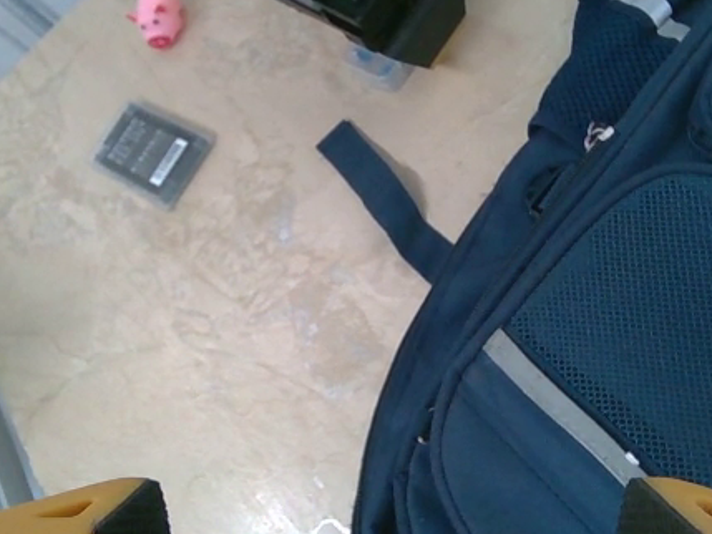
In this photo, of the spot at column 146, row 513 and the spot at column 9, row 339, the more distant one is the spot at column 9, row 339.
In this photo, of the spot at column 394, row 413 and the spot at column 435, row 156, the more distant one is the spot at column 435, row 156.
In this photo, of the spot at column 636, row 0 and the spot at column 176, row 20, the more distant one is the spot at column 176, row 20.
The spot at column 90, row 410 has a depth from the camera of 0.402 m.
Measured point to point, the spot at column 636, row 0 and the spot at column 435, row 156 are 0.127 m apart.
